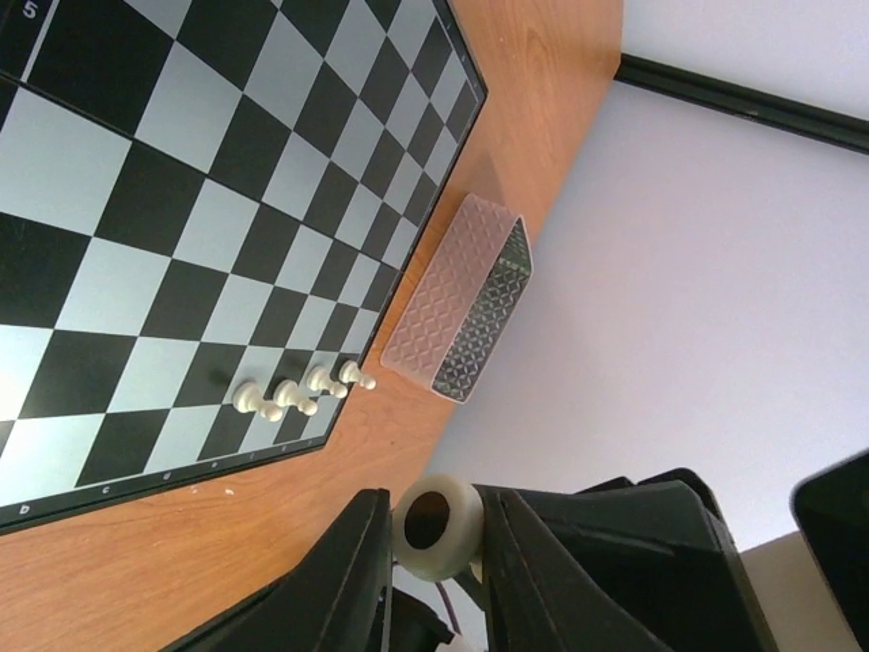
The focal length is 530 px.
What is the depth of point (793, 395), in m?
0.71
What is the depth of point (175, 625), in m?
0.35
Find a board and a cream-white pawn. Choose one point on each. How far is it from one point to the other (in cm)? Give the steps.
Board: at (224, 169), depth ≈ 19.7 cm
Cream-white pawn: at (288, 394), depth ≈ 29.8 cm
Gap across the image ≈ 9.7 cm
Depth gap = 29.8 - 19.7 = 10.1 cm
Straight-line distance = √(gap across the image² + depth gap²) = √(9.7² + 10.1²) = 14.0 cm
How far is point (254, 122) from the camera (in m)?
0.20
